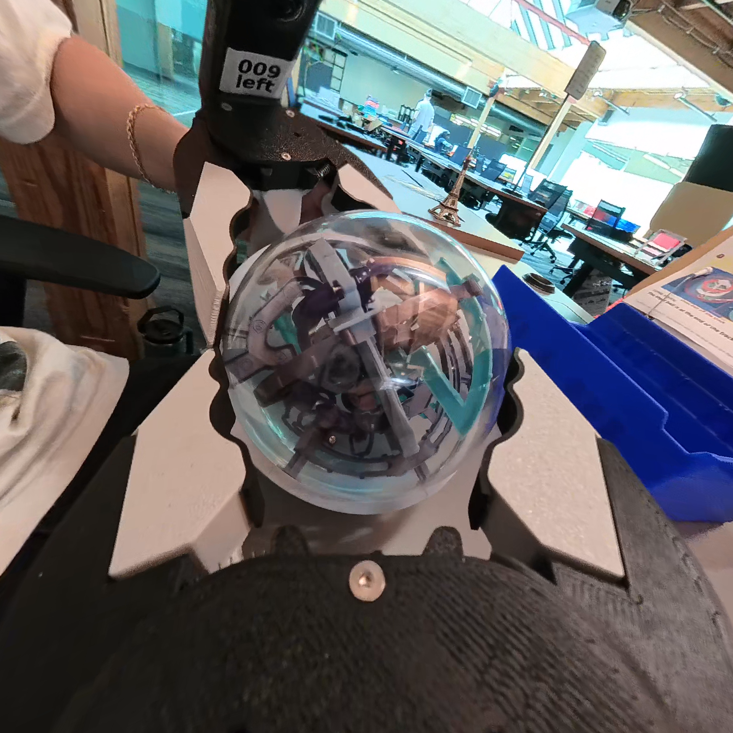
Operator: Estimate how far point (x=398, y=19) lies from the chair armrest @ (x=79, y=262) in the physical scene. [m] Round it.
Robot: 6.95
Operator: is the chair armrest @ (x=79, y=262) behind point (x=594, y=674) depth-wise
Robot: Yes
Operator: Pick the farther one: point (x=447, y=382) or point (x=528, y=231).
Robot: point (x=528, y=231)
